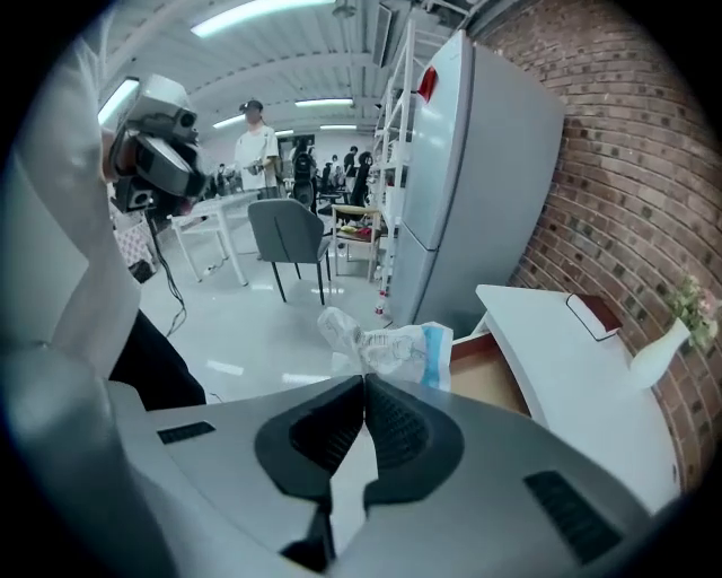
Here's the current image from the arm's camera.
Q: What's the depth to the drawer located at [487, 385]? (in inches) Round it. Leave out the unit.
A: 17
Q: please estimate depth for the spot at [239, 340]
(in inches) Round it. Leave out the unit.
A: 46
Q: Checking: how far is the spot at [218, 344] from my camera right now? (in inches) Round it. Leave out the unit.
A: 43
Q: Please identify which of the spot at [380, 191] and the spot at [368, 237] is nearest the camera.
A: spot at [368, 237]
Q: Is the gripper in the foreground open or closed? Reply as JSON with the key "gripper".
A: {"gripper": "closed"}
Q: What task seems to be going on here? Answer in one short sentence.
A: The gripper seems to be handling a plastic package at an open drawer.
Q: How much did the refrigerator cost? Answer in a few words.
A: Can't tell from the photo.
